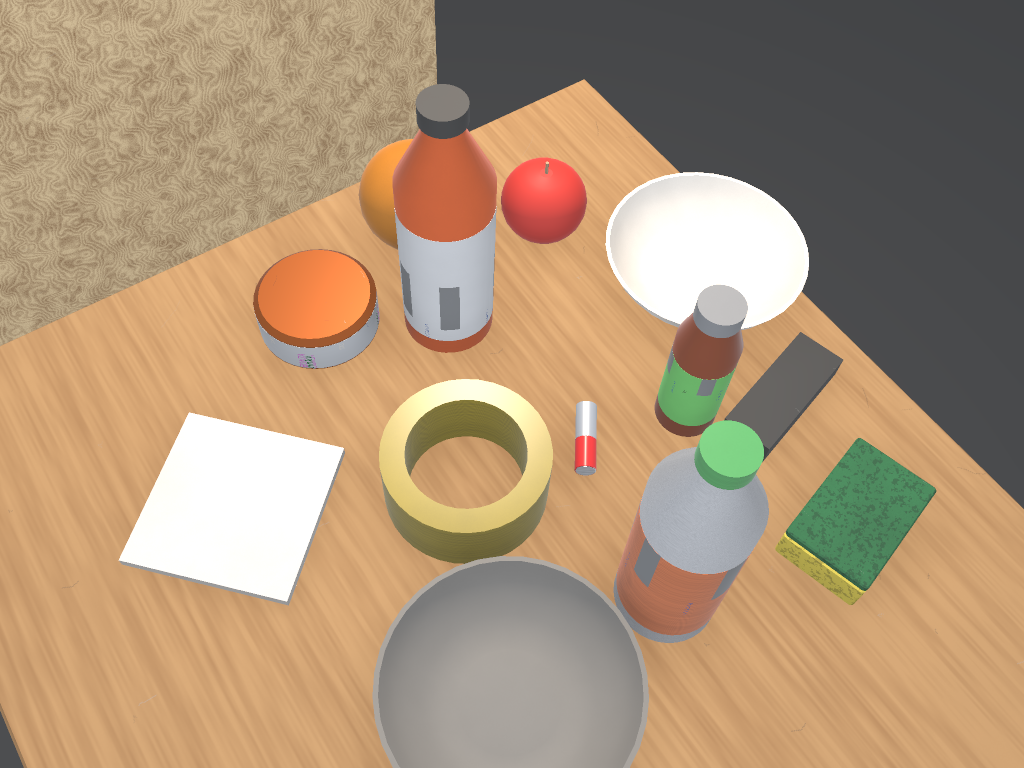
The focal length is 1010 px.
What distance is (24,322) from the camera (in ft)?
3.495

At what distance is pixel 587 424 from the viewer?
0.672 m

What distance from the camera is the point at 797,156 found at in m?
1.771

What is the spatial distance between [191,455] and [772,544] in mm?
381

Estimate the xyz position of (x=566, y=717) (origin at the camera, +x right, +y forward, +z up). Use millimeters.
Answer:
(31, 580, -192)

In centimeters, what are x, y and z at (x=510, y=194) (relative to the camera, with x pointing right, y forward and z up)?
(-0.1, 73.6, 13.9)

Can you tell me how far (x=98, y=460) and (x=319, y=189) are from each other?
0.592 meters

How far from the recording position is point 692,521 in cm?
48.9

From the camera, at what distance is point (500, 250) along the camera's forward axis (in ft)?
2.517

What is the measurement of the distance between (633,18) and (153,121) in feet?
4.028

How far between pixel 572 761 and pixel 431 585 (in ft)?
0.413

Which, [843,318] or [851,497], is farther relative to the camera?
[843,318]

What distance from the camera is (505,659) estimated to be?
0.597 metres

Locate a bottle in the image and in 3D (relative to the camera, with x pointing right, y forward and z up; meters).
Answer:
(445, 225), at (-0.040, 0.600, 0.095)

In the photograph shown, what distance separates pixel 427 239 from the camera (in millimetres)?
613

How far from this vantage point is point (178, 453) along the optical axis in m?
0.658

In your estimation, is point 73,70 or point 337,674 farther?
point 73,70

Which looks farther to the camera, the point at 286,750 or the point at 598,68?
the point at 598,68
